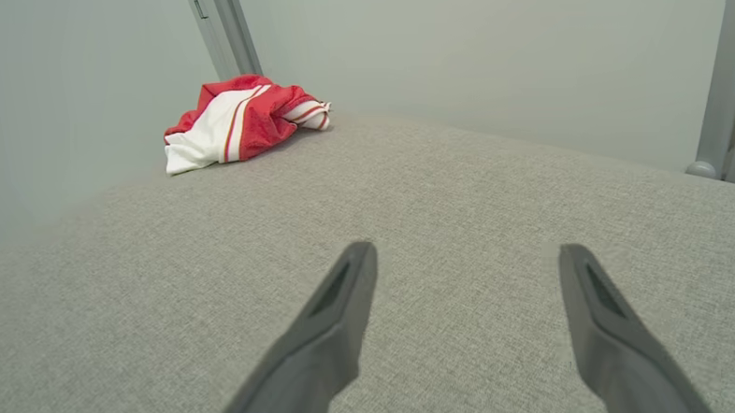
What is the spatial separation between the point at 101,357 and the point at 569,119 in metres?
0.638

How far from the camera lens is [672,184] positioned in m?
0.317

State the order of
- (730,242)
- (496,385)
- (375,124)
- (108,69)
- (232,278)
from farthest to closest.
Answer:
(108,69) → (375,124) → (232,278) → (730,242) → (496,385)

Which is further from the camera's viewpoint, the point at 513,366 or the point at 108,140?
the point at 108,140

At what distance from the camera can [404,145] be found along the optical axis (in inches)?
18.15

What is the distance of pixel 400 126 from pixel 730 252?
355 mm

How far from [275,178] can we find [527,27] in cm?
44.8

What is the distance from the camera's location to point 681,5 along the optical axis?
1.631 ft

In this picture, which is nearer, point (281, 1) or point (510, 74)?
point (510, 74)

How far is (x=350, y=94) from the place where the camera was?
3.333ft

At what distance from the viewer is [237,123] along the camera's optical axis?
1.625 ft

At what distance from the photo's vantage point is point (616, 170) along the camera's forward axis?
1.159 feet

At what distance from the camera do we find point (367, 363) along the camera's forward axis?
0.236 metres

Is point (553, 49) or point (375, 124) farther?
point (553, 49)

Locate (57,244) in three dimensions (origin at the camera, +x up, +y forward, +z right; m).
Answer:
(-0.033, 0.439, -0.262)

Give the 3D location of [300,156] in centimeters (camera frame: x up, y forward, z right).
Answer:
(4.9, 47.8, -6.4)

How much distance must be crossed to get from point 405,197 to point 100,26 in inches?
32.26

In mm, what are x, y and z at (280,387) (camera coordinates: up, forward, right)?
(-28, 74, -13)

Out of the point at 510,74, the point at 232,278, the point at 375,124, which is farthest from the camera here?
the point at 510,74

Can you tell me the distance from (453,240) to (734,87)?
470mm

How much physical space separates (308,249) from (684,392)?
285mm

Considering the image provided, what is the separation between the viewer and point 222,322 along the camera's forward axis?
29.4cm

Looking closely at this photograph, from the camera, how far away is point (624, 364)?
69 mm
